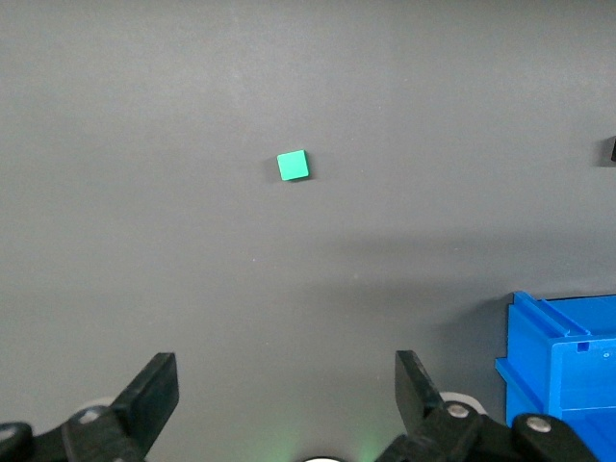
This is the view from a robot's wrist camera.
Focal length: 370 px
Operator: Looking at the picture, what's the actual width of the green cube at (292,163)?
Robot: I'd put it at 1.5in.
